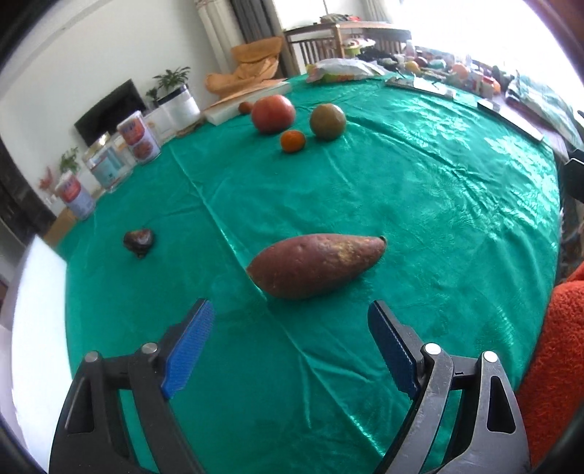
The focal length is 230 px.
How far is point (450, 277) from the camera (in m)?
0.130
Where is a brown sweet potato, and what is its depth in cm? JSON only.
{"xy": [316, 265], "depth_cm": 12.8}
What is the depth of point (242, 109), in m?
0.406
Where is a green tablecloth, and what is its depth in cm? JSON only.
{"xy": [420, 204], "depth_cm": 17.4}
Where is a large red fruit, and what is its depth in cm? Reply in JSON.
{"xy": [273, 113], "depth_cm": 28.4}
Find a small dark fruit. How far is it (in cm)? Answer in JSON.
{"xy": [139, 243], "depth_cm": 21.0}
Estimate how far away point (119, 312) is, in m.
0.184
